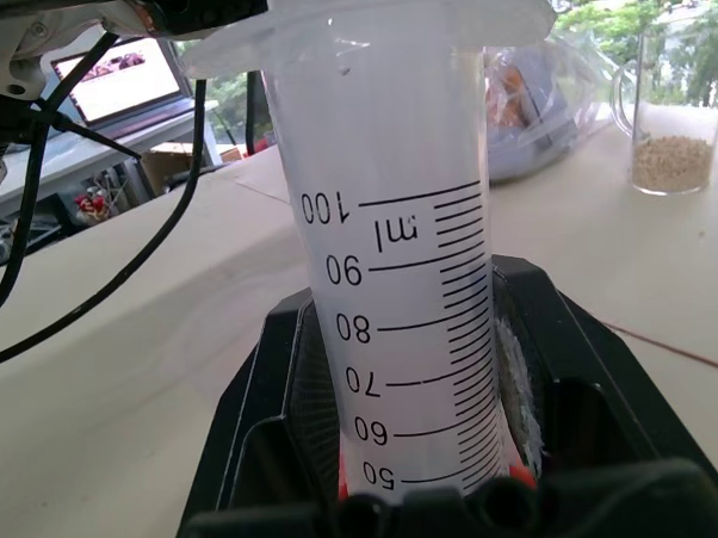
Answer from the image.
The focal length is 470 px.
Does the surface at [457, 441] sit beyond the 5 cm mark from the camera? yes
Does the surface at [474, 433] sit beyond the 4.6 cm mark from the camera? yes
Does the surface at [252, 220] sit beyond the 76 cm mark from the camera? no
Does the surface at [409, 377] sit beyond the 13 cm mark from the camera? no
Does the surface at [698, 165] sit beyond the 50 cm mark from the camera? no
